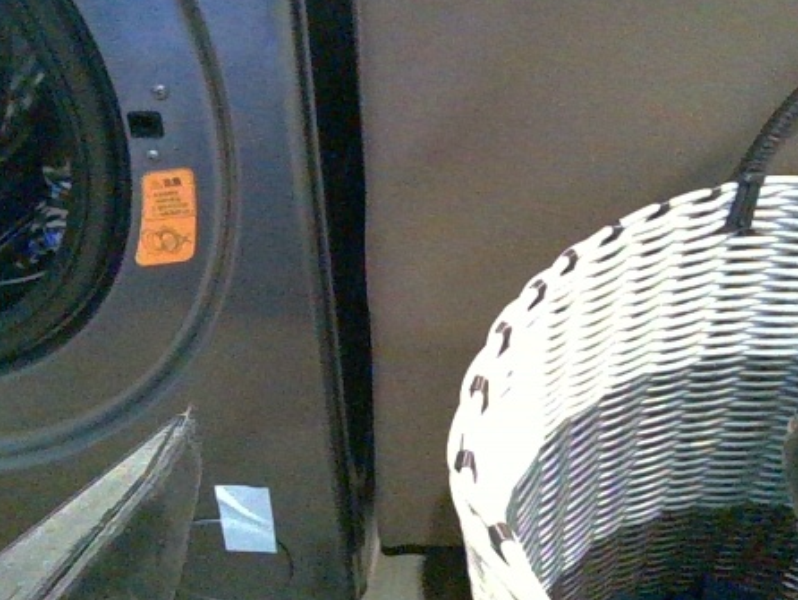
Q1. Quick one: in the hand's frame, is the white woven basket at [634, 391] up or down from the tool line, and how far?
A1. down 0.209 m

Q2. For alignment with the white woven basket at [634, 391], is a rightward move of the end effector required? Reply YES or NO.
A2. YES

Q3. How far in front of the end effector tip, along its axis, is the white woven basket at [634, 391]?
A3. approx. 0.260 m

